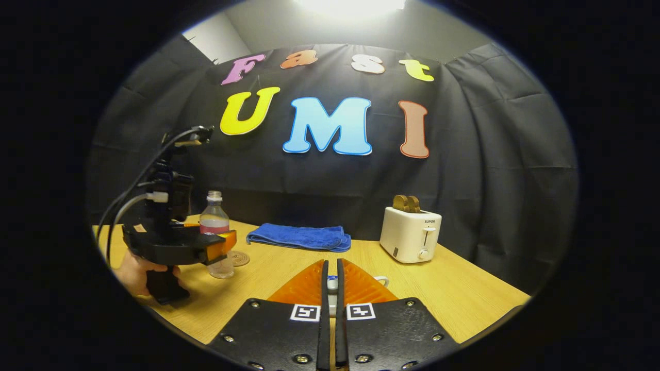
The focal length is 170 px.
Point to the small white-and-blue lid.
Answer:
(332, 283)

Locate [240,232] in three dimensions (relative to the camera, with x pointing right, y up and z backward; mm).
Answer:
(-349, -188, -550)

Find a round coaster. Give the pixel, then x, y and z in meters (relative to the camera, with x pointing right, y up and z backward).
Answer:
[238, 258], at (-0.237, -0.202, -0.344)

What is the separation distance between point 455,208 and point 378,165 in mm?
410

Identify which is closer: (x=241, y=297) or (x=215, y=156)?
(x=241, y=297)

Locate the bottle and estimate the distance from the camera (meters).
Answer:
(213, 226), 0.228 meters

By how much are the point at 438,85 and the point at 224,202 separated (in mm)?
1358

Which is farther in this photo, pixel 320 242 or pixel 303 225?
pixel 303 225

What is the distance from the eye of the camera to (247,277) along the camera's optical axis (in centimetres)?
27.2

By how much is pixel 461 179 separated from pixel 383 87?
61.0 centimetres

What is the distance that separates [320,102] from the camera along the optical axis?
0.639m

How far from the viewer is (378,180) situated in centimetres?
62.0

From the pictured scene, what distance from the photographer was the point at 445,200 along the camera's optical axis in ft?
1.964

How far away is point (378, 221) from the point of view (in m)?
0.626

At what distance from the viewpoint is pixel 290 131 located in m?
0.632

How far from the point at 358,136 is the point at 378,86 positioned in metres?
0.357

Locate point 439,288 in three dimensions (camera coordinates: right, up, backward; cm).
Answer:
(23.4, -24.3, -23.5)

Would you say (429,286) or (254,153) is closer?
(429,286)

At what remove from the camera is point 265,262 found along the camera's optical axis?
0.363m

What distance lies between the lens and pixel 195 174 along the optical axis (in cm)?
64.2
